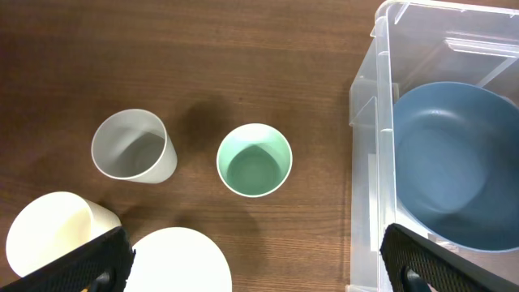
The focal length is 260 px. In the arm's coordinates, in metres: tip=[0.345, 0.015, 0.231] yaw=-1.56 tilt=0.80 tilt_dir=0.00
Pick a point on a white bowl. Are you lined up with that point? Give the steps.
White bowl: pixel (174, 261)
Where the gripper would land if it went straight down: (255, 241)
Error right in the image ≈ -0.094 m
Error up in the image ≈ -0.024 m
Image right, in the arm's axes = (cos(yaw), sin(yaw)) = (cos(-1.56), sin(-1.56)) = (0.011, -1.000)
Image up, in the arm's axes = (-sin(yaw), cos(yaw)) = (1.000, 0.011)
Move = error right * image right + error up * image up = -0.094 * (0.011, -1.000) + (-0.024) * (1.000, 0.011) = (-0.025, 0.094) m
New position = tip + move = (0.345, 0.015) + (-0.025, 0.094) = (0.320, 0.109) m
Length of the move = sqrt((-0.025)^2 + 0.094^2) = 0.097 m
Lined up (within 0.02 m)? 0.097 >= 0.02, so no
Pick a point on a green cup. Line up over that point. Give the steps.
Green cup: pixel (253, 159)
Where the gripper would land if it went straight down: (255, 241)
Error right in the image ≈ -0.005 m
Error up in the image ≈ 0.102 m
Image right, in the arm's axes = (cos(yaw), sin(yaw)) = (cos(-1.56), sin(-1.56)) = (0.011, -1.000)
Image up, in the arm's axes = (-sin(yaw), cos(yaw)) = (1.000, 0.011)
Move = error right * image right + error up * image up = -0.005 * (0.011, -1.000) + 0.102 * (1.000, 0.011) = (0.102, 0.006) m
New position = tip + move = (0.345, 0.015) + (0.102, 0.006) = (0.447, 0.021) m
Length of the move = sqrt(0.102^2 + 0.006^2) = 0.102 m
Lined up to begin with (within 0.02 m)? 0.102 >= 0.02, so no
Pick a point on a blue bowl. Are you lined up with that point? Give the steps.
Blue bowl: pixel (454, 163)
Where the gripper would land if it went straight down: (255, 241)
Error right in the image ≈ 0.270 m
Error up in the image ≈ 0.102 m
Image right, in the arm's axes = (cos(yaw), sin(yaw)) = (cos(-1.56), sin(-1.56)) = (0.011, -1.000)
Image up, in the arm's axes = (-sin(yaw), cos(yaw)) = (1.000, 0.011)
Move = error right * image right + error up * image up = 0.270 * (0.011, -1.000) + 0.102 * (1.000, 0.011) = (0.105, -0.269) m
New position = tip + move = (0.345, 0.015) + (0.105, -0.269) = (0.450, -0.254) m
Length of the move = sqrt(0.105^2 + (-0.269)^2) = 0.289 m
Lined up (within 0.02 m)? 0.289 >= 0.02, so no
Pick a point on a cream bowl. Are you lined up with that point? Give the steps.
Cream bowl: pixel (49, 238)
Where the gripper would land if it went straight down: (255, 241)
Error right in the image ≈ -0.222 m
Error up in the image ≈ -0.002 m
Image right, in the arm's axes = (cos(yaw), sin(yaw)) = (cos(-1.56), sin(-1.56)) = (0.011, -1.000)
Image up, in the arm's axes = (-sin(yaw), cos(yaw)) = (1.000, 0.011)
Move = error right * image right + error up * image up = -0.222 * (0.011, -1.000) + (-0.002) * (1.000, 0.011) = (-0.004, 0.222) m
New position = tip + move = (0.345, 0.015) + (-0.004, 0.222) = (0.341, 0.237) m
Length of the move = sqrt((-0.004)^2 + 0.222^2) = 0.222 m
Lined up (within 0.02 m)? 0.222 >= 0.02, so no
